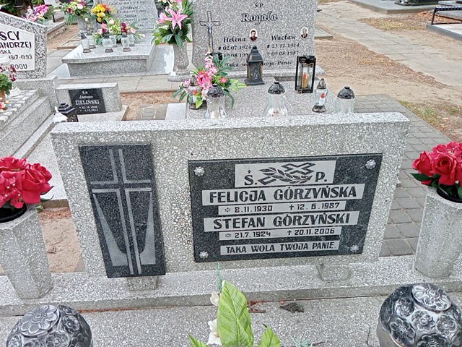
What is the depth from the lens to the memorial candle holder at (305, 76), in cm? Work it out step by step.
Opposite edges: (306, 55), (303, 93)
Real size parallel to the image plane ≈ 32.6 cm
Size in the image = sqrt((306 - 303)^2 + (93 - 55)^2) = 38 px
Focal length ≈ 370 px
Depth = focal length * real size / size in the image = 370 * 32.6 / 38 = 317.4 cm
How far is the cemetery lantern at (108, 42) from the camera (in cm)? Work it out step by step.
Opposite edges: (105, 33), (108, 52)
Real size parallel to the image plane ≈ 21.9 cm
Size in the image = sqrt((108 - 105)^2 + (52 - 33)^2) = 19 px
Depth = focal length * real size / size in the image = 370 * 21.9 / 19 = 426.5 cm
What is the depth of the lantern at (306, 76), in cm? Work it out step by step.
Opposite edges: (306, 55), (303, 93)
Real size parallel to the image plane ≈ 32.6 cm
Size in the image = sqrt((306 - 303)^2 + (93 - 55)^2) = 38 px
Depth = focal length * real size / size in the image = 370 * 32.6 / 38 = 317.4 cm
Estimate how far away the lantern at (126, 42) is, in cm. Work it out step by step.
Opposite edges: (123, 33), (127, 52)
Real size parallel to the image plane ≈ 20.9 cm
Size in the image = sqrt((127 - 123)^2 + (52 - 33)^2) = 19 px
Depth = focal length * real size / size in the image = 370 * 20.9 / 19 = 407.0 cm
